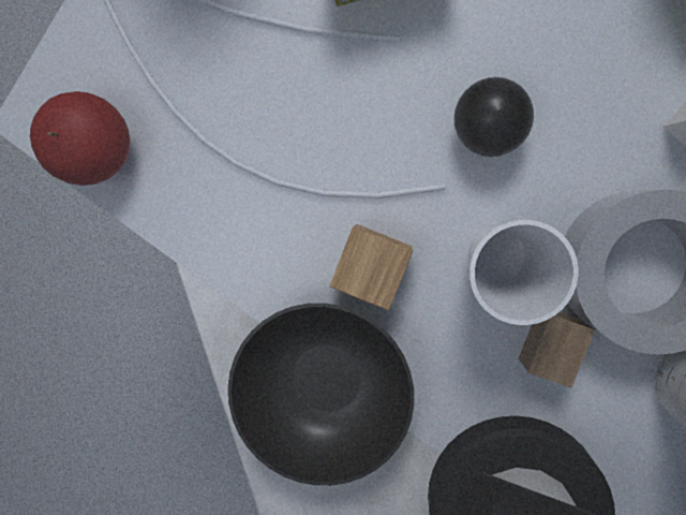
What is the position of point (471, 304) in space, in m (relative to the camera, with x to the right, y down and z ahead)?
(0.103, 0.037, 0.484)

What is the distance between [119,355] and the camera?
54.70 inches

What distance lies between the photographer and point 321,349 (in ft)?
1.625

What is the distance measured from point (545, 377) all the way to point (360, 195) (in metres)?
0.195

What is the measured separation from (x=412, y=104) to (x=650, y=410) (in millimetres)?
306

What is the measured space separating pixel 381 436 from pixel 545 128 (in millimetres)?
271

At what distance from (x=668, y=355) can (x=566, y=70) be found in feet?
0.763

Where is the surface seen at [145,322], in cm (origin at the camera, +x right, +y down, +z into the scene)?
(-45.0, 14.8, 137.5)

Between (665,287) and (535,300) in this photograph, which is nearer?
(535,300)

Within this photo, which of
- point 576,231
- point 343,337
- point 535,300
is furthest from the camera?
point 343,337

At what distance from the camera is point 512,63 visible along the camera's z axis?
462 millimetres

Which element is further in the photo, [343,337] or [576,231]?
[343,337]

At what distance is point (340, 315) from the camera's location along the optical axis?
0.472 metres

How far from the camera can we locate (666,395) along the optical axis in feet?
1.483

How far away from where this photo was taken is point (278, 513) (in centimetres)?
52.0

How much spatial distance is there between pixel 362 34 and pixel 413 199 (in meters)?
0.132

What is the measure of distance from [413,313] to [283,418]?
137mm

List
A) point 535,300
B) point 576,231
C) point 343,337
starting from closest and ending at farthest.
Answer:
point 535,300, point 576,231, point 343,337

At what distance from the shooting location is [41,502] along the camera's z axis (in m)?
1.447

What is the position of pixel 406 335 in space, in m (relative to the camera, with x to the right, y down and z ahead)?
(0.052, 0.063, 0.491)

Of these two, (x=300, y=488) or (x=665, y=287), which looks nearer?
(x=665, y=287)

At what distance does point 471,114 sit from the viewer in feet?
1.378

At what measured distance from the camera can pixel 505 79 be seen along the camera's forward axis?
1.388 ft
